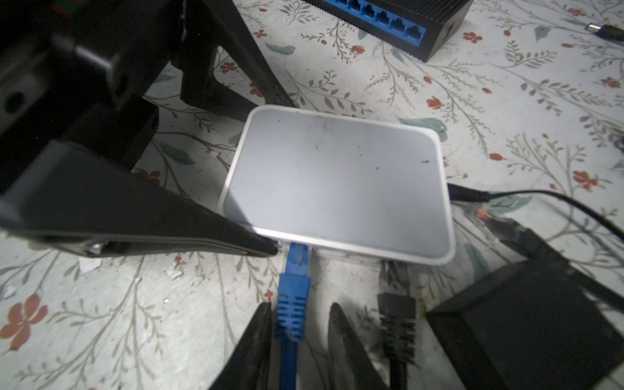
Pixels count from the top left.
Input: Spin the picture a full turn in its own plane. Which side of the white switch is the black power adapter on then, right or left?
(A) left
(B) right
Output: (B)
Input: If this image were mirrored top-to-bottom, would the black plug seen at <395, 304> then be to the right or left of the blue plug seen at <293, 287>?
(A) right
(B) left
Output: (A)
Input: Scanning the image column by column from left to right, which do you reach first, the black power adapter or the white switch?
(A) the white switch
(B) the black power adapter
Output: (A)
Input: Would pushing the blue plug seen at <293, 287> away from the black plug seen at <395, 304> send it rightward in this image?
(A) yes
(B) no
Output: (B)
